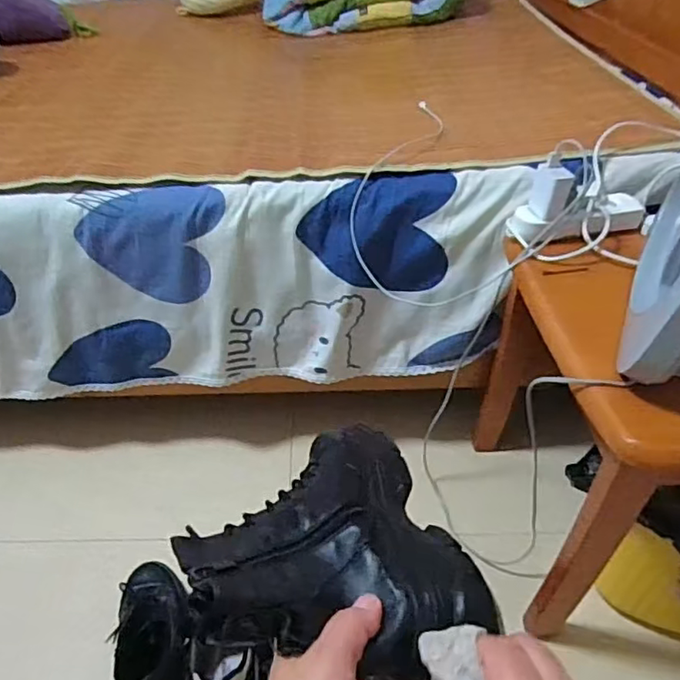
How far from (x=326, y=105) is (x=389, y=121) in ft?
0.570

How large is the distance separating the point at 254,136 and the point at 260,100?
8.76 inches

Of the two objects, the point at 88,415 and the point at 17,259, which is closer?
the point at 17,259

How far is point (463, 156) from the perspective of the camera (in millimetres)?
901

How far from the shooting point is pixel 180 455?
115.3cm

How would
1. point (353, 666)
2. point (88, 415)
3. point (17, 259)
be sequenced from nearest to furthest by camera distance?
1. point (353, 666)
2. point (17, 259)
3. point (88, 415)

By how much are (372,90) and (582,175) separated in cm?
62.0

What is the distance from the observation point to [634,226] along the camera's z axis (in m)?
0.833

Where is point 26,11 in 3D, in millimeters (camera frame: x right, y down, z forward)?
(-822, -858, 1545)

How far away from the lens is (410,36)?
5.172 feet

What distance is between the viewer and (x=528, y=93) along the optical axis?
1139 millimetres

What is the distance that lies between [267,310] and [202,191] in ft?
0.661

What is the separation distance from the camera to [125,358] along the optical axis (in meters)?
0.961

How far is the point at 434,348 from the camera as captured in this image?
0.963 meters

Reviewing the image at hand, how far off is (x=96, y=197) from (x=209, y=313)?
23.5cm

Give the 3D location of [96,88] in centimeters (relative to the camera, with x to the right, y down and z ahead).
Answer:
(-55.0, -56.4, 133.0)

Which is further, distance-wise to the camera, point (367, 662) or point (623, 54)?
point (623, 54)

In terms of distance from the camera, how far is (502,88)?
117.7 centimetres

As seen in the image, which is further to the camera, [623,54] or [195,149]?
[623,54]

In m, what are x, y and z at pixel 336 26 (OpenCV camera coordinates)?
(-0.015, -0.821, 1.607)

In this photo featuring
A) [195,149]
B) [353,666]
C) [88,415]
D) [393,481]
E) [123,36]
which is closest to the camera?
[353,666]

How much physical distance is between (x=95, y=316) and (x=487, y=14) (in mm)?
1317

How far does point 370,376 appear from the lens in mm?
976
